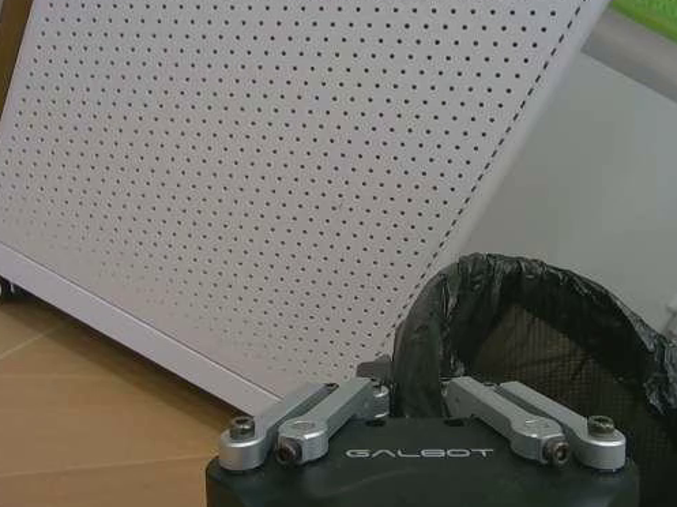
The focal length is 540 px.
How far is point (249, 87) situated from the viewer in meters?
0.572

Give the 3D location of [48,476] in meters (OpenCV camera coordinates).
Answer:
(-0.294, 0.227, 0.567)

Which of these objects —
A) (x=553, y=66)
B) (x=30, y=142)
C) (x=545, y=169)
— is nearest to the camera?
(x=553, y=66)

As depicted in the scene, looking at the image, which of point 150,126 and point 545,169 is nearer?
point 150,126

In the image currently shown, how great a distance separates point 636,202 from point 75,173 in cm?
94.8

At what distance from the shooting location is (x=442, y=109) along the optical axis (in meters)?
0.534

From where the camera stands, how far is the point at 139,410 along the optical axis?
68.9 centimetres

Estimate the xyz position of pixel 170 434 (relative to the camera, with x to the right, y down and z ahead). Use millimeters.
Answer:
(-205, 223, 678)

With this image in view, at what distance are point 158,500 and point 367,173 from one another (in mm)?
420

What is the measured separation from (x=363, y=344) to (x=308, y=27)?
13.68 inches

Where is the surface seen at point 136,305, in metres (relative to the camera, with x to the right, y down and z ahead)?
(-0.247, 0.065, 0.680)

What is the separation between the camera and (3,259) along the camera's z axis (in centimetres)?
70.8

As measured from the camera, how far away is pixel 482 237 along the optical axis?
1.076 m

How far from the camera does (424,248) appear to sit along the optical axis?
0.577 metres

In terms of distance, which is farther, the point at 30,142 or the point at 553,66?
the point at 30,142

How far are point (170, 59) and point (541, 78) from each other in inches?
15.21

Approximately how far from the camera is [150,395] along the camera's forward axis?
2.350ft

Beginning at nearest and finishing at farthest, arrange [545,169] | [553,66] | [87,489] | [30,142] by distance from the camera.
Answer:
[553,66] → [87,489] → [30,142] → [545,169]

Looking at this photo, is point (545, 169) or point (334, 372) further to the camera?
point (545, 169)

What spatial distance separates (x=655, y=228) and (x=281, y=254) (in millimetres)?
782

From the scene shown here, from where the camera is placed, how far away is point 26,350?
69.4cm

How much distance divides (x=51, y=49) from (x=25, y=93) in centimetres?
6.3

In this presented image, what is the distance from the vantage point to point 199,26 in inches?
22.37
